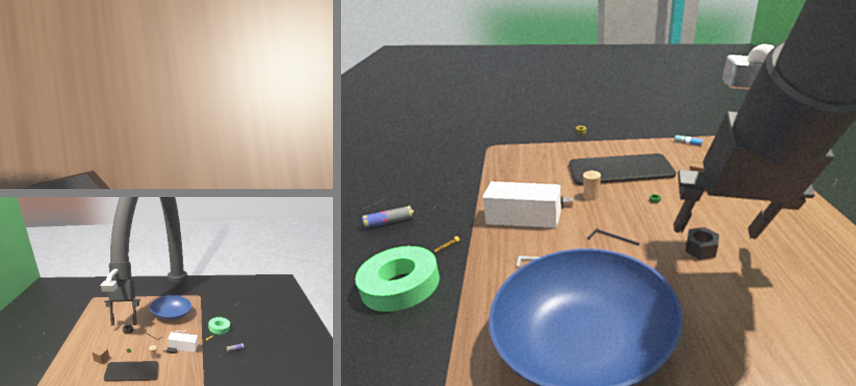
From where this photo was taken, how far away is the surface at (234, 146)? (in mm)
165
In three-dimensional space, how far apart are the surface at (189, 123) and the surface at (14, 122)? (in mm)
56
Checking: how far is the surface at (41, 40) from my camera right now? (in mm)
167
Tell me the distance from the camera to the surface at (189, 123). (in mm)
165
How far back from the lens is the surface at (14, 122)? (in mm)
164
